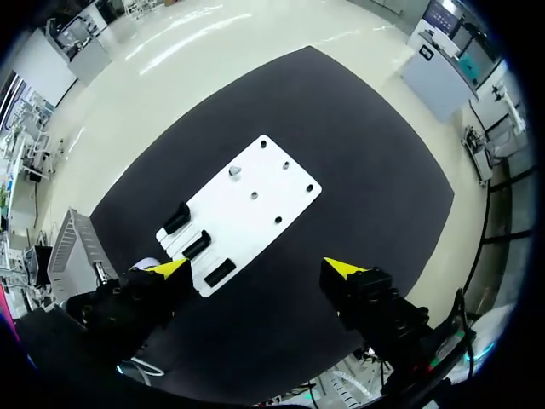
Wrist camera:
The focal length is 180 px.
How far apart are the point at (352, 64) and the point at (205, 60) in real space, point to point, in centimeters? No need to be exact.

Just about 49 centimeters.

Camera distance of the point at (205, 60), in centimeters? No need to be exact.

42 centimeters, roughly.

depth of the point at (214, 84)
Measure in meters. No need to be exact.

About 0.39 meters.

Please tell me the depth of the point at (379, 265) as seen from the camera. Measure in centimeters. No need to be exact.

I'd estimate 29 centimeters.

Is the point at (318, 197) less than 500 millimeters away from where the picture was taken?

Yes.

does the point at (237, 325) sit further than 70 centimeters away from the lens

No.

